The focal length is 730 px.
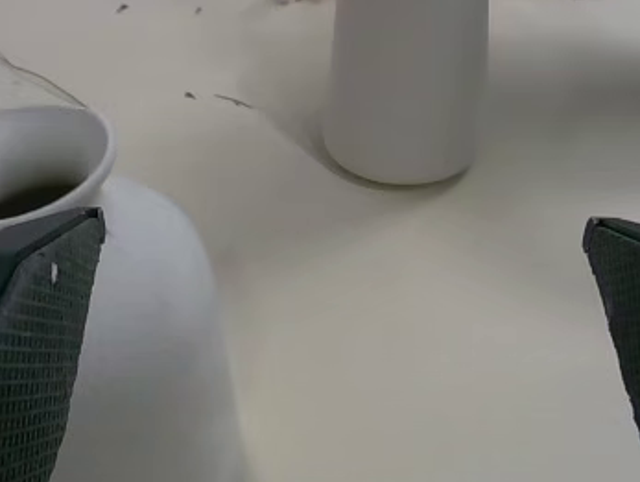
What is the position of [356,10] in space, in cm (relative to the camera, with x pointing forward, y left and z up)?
(28.8, -1.5, 9.3)

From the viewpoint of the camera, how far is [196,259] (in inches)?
7.02

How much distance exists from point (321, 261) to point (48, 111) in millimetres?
158

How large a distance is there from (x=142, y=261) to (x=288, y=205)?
0.547 ft

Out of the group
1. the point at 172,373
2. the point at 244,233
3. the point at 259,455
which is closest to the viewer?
the point at 172,373

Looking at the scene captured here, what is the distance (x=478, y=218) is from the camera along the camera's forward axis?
1.043 ft

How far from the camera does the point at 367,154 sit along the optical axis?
320mm

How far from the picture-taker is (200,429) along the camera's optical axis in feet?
0.609

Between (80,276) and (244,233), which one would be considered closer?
(80,276)

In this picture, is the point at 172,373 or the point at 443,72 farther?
the point at 443,72

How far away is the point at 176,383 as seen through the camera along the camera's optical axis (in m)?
0.170

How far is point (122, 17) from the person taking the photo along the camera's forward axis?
1.549ft

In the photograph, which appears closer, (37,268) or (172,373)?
(37,268)

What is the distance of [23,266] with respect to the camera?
76 millimetres

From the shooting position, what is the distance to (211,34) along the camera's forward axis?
45.0 centimetres

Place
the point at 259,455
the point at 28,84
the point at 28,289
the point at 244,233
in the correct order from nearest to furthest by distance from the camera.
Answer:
the point at 28,289 < the point at 259,455 < the point at 244,233 < the point at 28,84

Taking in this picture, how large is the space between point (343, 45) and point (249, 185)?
0.079 m

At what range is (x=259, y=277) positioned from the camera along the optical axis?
0.296 meters

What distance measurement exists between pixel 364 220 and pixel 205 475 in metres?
0.151

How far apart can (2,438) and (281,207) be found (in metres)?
0.259

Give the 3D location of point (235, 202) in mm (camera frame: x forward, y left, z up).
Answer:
(329, 38, 18)

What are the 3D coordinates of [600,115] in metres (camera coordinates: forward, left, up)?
(0.372, -0.143, 0.064)

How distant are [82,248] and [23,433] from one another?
1.15 inches
